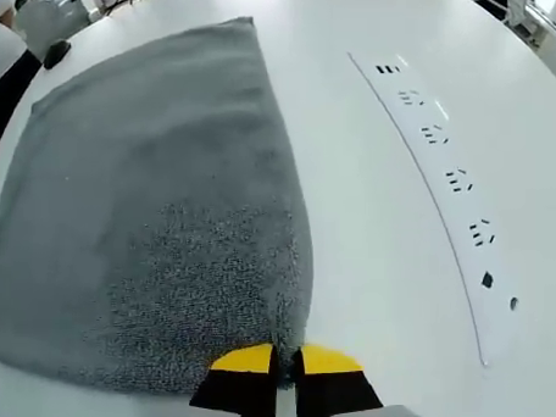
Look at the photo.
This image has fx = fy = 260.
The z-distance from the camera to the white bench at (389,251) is 14 cm.
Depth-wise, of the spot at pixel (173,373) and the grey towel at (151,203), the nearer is the spot at pixel (173,373).
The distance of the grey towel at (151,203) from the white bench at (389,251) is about 15 cm.
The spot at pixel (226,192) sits 14 cm from the camera.
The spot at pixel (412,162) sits 16 cm from the camera.
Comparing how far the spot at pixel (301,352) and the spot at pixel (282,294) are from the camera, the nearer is the spot at pixel (301,352).
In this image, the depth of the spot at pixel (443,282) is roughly 13 cm.
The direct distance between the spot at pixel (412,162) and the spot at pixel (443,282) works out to 8 cm.
